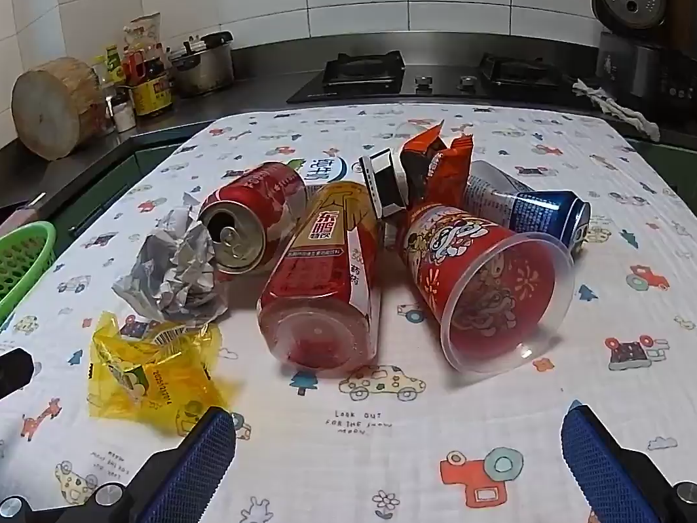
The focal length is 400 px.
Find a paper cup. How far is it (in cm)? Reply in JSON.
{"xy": [495, 286], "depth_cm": 25.3}
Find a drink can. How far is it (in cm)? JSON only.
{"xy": [251, 215], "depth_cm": 25.2}
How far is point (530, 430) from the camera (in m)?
0.209
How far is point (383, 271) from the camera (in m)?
0.323
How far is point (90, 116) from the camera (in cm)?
75.8
